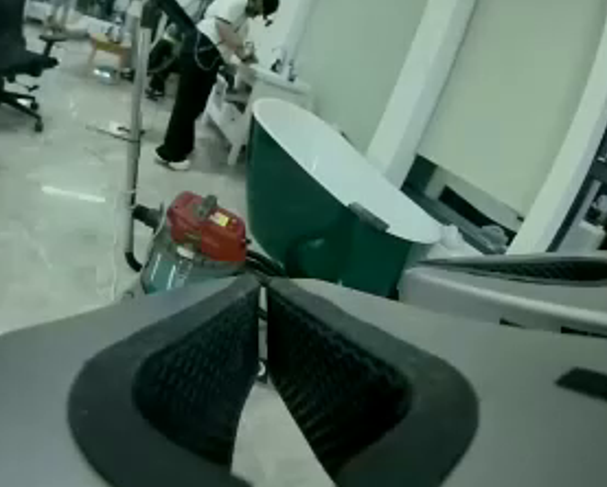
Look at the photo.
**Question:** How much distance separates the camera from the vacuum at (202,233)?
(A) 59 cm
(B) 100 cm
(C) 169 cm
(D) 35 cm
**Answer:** B

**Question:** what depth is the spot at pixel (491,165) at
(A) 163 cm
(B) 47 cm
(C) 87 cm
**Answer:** A

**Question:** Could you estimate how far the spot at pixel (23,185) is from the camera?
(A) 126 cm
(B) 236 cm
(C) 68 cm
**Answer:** A

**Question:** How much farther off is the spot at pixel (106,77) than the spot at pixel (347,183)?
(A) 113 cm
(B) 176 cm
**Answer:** A

